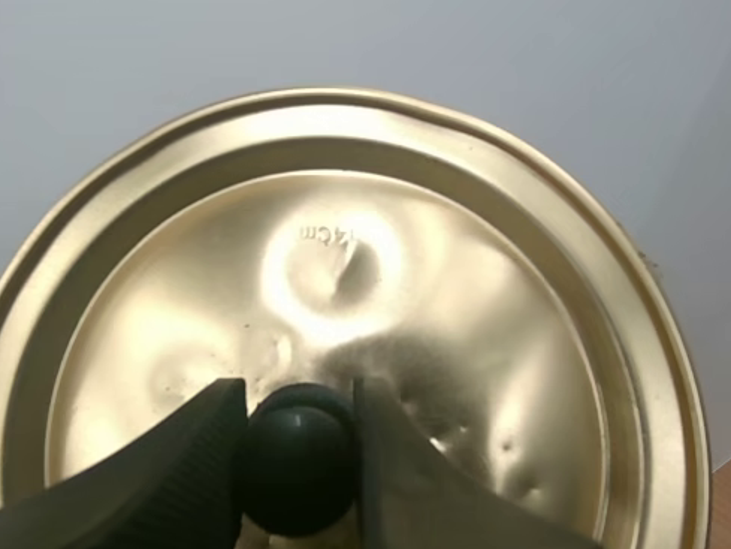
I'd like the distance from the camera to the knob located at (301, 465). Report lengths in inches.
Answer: Around 4.4 inches.
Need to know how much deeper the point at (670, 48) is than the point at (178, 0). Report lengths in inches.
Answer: Around 3.6 inches.
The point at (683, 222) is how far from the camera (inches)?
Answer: Around 16.5 inches.
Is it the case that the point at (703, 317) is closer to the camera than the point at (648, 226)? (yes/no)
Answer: No.
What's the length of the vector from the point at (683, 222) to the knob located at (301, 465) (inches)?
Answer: Around 15.6 inches.
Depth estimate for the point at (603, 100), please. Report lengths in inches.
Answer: Around 13.9 inches.
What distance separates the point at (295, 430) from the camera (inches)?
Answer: Around 4.5 inches.
